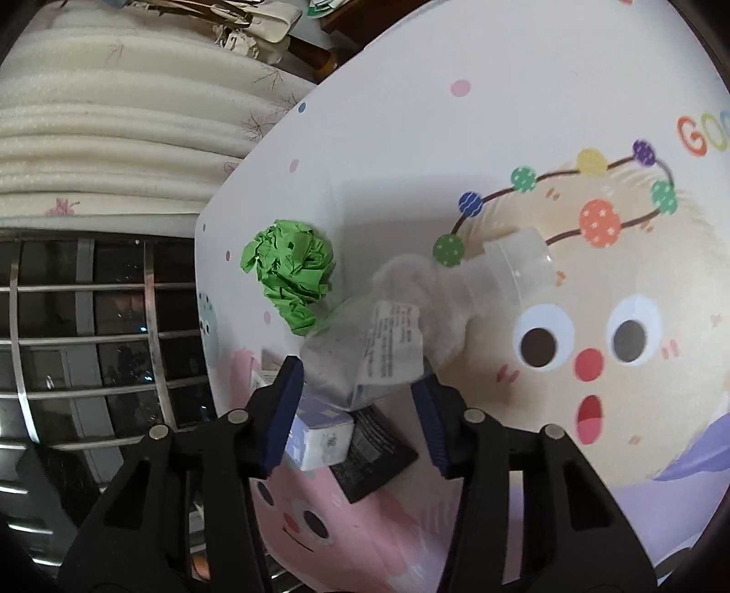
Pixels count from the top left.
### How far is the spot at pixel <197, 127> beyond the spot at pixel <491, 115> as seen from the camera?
325 mm.

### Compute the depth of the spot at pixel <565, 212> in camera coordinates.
96 mm.

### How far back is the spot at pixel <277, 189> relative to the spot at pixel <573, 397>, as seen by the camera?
153 mm.

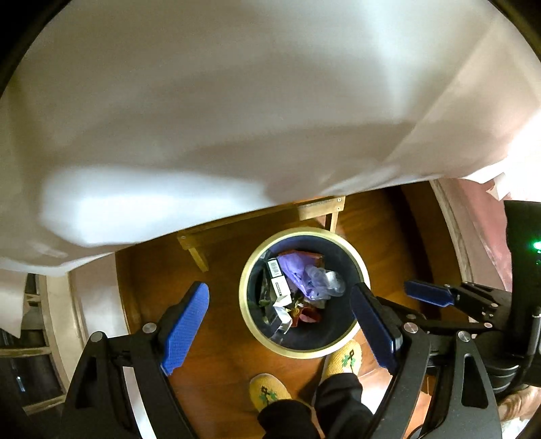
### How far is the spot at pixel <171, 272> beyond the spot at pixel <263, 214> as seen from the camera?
107 mm.

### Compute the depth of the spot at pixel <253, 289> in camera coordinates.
442 mm.

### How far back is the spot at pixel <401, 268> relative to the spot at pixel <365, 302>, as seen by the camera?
562 mm.

